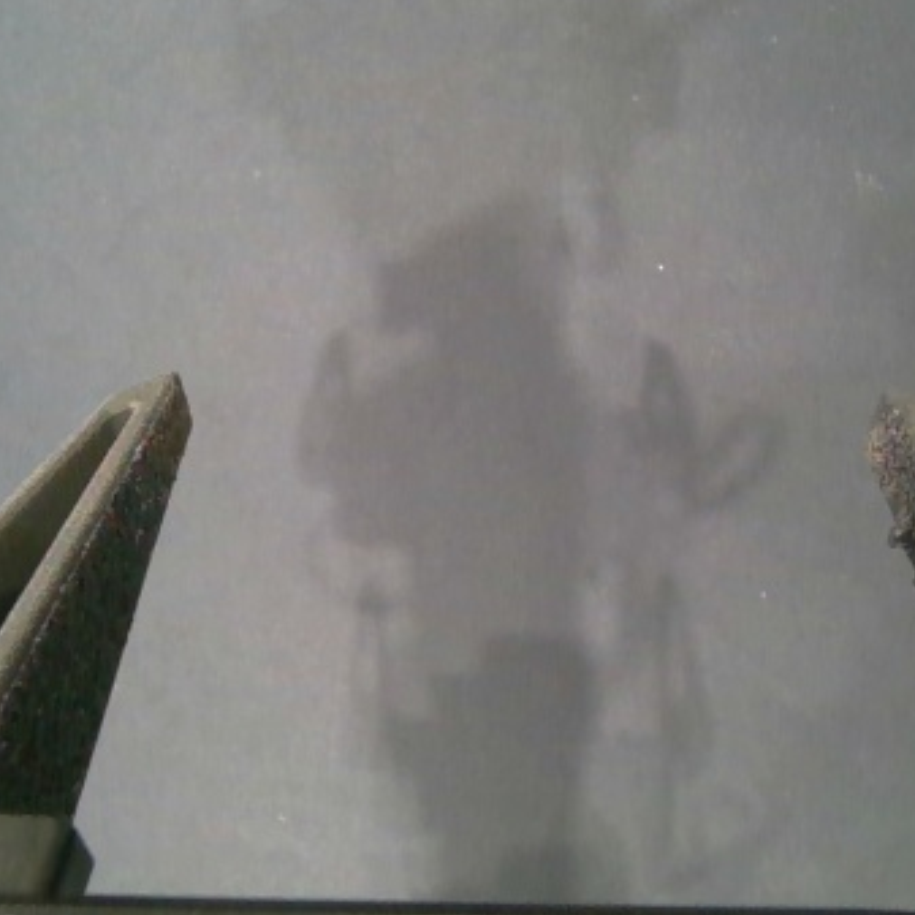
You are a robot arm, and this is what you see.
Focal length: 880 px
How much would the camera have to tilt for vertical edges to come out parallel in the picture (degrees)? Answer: 75
